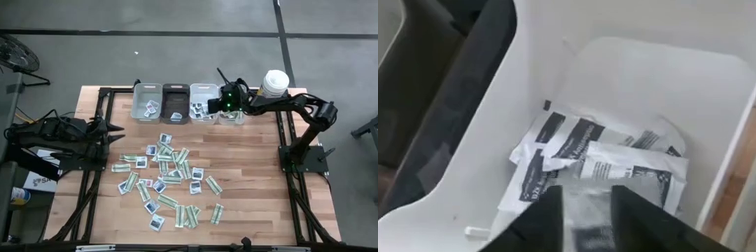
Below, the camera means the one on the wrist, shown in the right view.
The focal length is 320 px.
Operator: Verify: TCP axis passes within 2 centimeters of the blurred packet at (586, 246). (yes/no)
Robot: no
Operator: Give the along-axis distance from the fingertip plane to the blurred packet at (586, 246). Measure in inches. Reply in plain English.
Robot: Counting only the direction the gripper points, the blurred packet at (586, 246) is ahead of the jaw tips by 1.3 inches.
